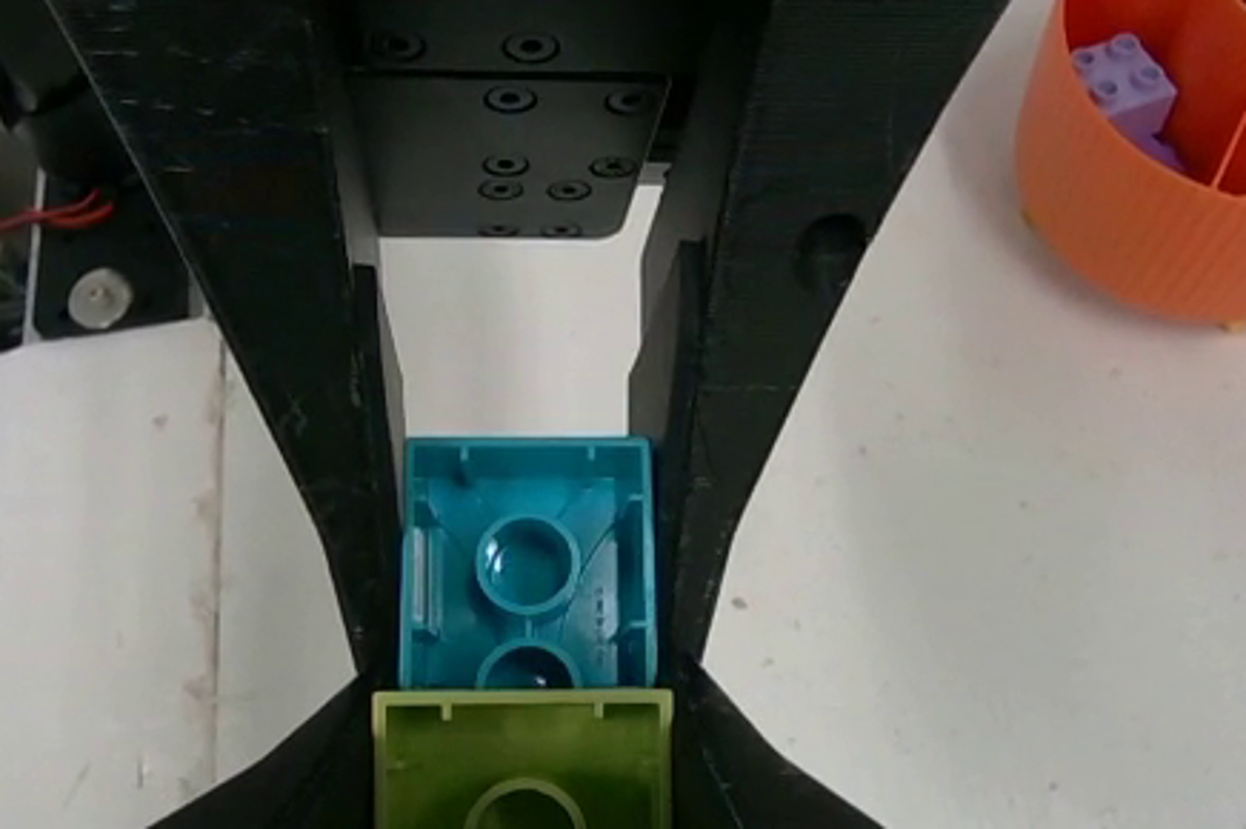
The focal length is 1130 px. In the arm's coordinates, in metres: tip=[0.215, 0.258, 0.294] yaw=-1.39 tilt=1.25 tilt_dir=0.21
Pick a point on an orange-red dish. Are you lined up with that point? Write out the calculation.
Orange-red dish: pixel (1198, 215)
Spot straight below the gripper: (534, 685)
Gap right in the image: about 0.197 m
Gap up in the image: about 0.194 m
Image right, in the arm's axes = (cos(yaw), sin(yaw)) = (cos(-1.39), sin(-1.39)) = (0.180, -0.984)
Image up, in the arm's axes = (-sin(yaw), cos(yaw)) = (0.984, 0.180)
Move = gap right * image right + gap up * image up = 0.197 * (0.180, -0.984) + 0.194 * (0.984, 0.180) = (0.226, -0.159) m
New position = tip + move = (0.215, 0.258) + (0.226, -0.159) = (0.441, 0.099) m
Length of the move = sqrt(0.226^2 + (-0.159)^2) = 0.276 m
Lined up (within 0.02 m)? 0.276 >= 0.02, so no
